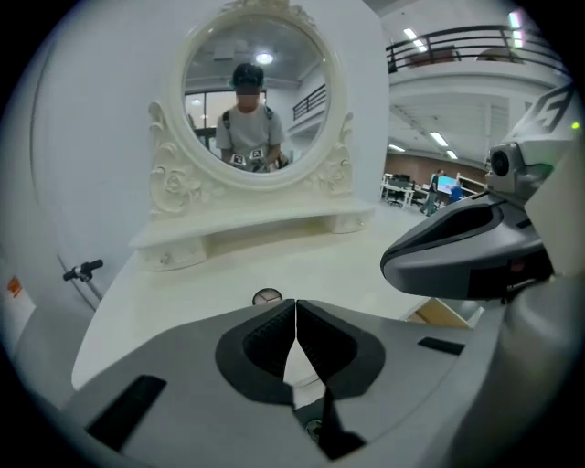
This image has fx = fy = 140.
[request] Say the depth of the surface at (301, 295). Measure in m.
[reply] 0.23
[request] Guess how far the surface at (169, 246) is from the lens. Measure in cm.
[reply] 24
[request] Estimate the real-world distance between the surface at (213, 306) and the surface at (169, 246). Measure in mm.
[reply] 169
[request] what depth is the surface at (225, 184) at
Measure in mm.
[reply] 342
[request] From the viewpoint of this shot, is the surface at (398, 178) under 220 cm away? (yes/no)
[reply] no
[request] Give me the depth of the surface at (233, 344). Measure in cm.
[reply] 4
